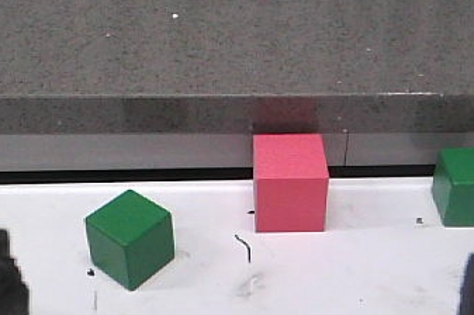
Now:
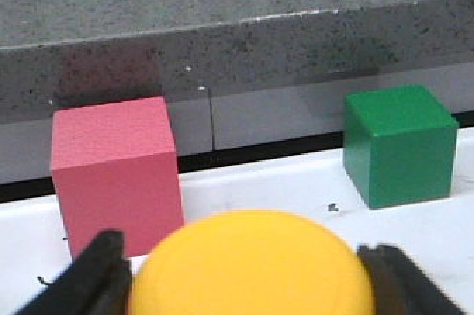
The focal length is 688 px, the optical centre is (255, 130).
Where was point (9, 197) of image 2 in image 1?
[211, 178]
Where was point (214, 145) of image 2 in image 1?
[345, 162]
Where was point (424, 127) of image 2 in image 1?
out of view
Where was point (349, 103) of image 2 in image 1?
[441, 155]
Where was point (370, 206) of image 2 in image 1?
[444, 224]
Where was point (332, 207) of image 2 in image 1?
[419, 220]
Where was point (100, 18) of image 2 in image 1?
[287, 77]
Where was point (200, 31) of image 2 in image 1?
[351, 97]
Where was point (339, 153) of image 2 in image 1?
[429, 181]
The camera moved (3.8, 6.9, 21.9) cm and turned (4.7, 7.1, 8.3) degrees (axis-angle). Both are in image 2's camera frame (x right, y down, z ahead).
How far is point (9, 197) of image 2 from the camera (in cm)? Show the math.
In image 1: (211, 178)
Lens distortion: small
With the camera's turn undone = (211, 178) rotated by (-4.7, -7.1, -8.3) degrees = (135, 249)
Parallax in x = 135 - 9 = 126 px
Pixels from centre = 135 - 255 = -120 px
Depth = (focal length * move right - pixels from centre * move ahead) / parallax = (688 * 3.8 - (-120) * 21.9) / 126 = (2614.4 - (-2628)) / 126 = 5242.4 / 126 = 41.6 cm
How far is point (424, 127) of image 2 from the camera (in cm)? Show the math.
In image 1: out of view, so can't triangulate
Depth by eye ≈ 36.8 cm
